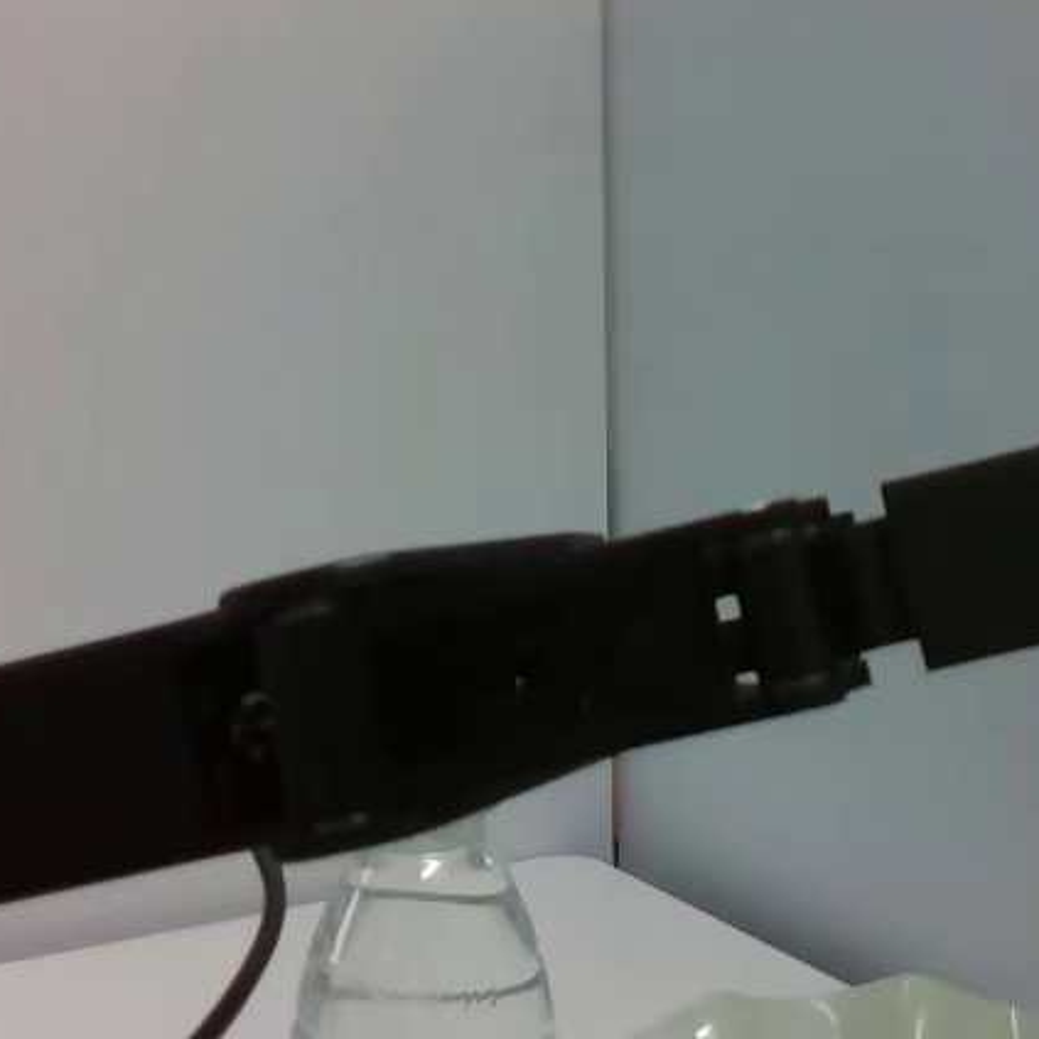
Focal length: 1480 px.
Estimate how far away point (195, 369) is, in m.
0.721
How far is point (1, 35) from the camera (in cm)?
66.8
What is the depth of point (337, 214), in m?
0.758
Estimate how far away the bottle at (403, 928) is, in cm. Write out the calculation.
Real span ≈ 4.8 cm
Edge pixels: (318, 928), (531, 928)
Span in pixels = 531 - 318 = 213 px
Distance = focal length × real span / span in pixels = 1480 × 4.8 / 213 = 33.4 cm
